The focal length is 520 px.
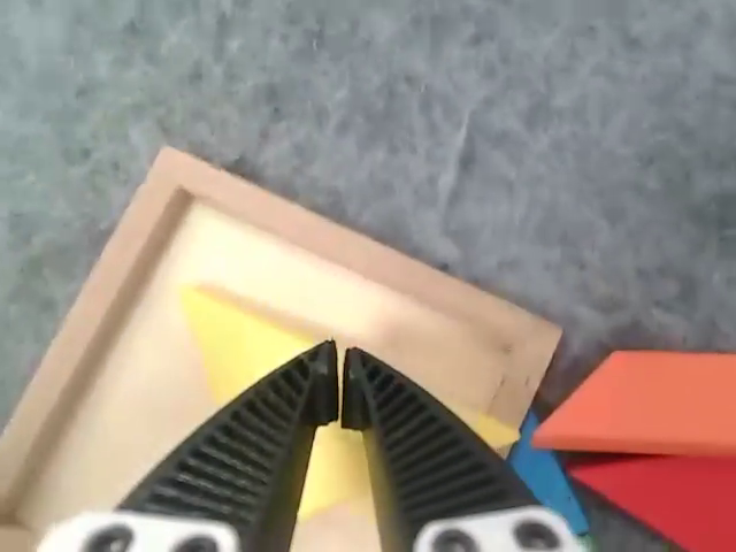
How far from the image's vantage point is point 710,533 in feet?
0.418

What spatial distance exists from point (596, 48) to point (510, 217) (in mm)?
57

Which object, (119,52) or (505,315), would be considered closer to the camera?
(505,315)

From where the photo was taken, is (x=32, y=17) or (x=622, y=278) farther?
(x=32, y=17)

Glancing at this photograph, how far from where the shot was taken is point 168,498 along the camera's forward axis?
3.08 inches

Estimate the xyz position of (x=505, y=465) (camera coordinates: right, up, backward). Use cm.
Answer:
(2.4, -3.3, -8.8)

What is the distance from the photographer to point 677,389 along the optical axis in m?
0.130

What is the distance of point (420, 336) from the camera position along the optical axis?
0.468 feet

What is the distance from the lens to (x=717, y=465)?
129 mm

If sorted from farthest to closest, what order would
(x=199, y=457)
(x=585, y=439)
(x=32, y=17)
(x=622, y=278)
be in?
(x=32, y=17), (x=622, y=278), (x=585, y=439), (x=199, y=457)

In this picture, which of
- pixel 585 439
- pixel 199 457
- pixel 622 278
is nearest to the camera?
pixel 199 457

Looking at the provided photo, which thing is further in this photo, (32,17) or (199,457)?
(32,17)

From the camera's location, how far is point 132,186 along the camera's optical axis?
15.8 cm

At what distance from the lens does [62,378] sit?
14.1cm

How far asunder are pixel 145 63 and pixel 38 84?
1.38 inches

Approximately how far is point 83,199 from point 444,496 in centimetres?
13.5

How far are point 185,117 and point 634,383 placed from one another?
146 millimetres

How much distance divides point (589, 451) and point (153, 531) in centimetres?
10.8

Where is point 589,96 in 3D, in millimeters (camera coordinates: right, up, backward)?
(66, 51, -153)

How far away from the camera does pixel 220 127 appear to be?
0.159 metres

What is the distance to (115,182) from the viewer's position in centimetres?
15.8

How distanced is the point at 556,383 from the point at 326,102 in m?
0.104

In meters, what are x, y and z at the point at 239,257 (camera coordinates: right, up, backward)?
(-0.035, 0.004, -0.151)
